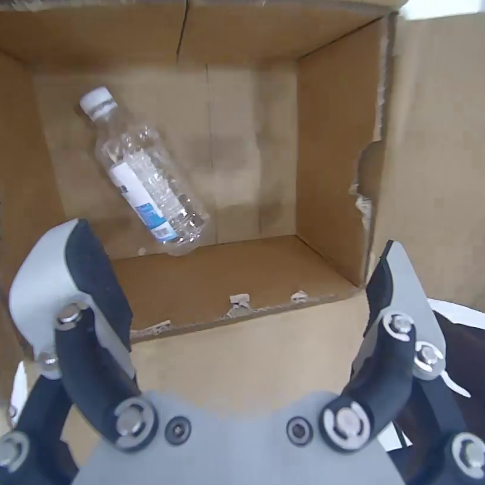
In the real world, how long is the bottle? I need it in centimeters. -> 18.7 cm.
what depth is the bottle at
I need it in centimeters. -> That's 28.9 cm.
